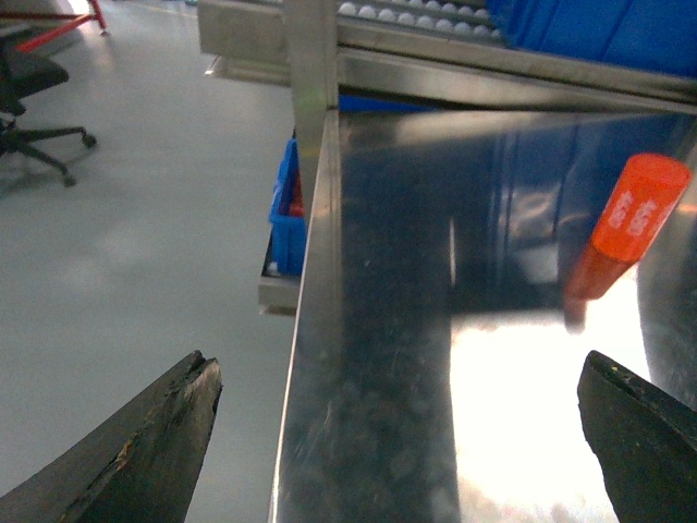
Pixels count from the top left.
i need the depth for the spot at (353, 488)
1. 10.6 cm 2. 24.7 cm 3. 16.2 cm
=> 2
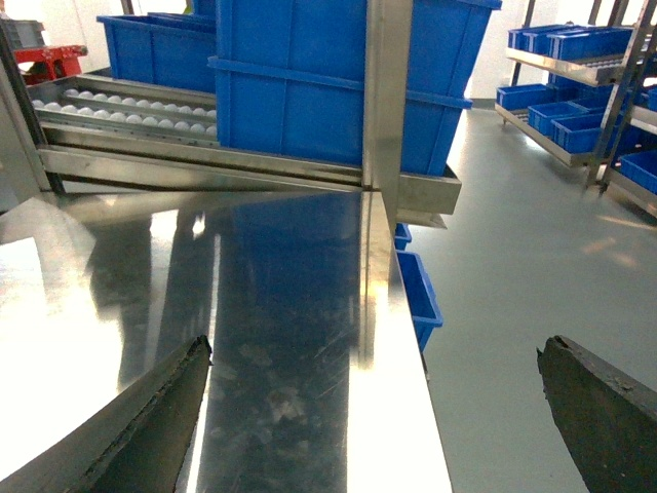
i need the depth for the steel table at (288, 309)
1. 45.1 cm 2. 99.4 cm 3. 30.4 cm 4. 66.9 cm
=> 1
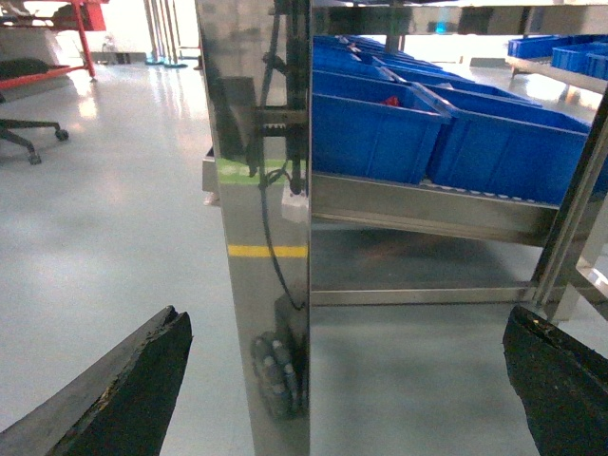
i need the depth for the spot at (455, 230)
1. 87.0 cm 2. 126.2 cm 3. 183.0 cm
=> 1
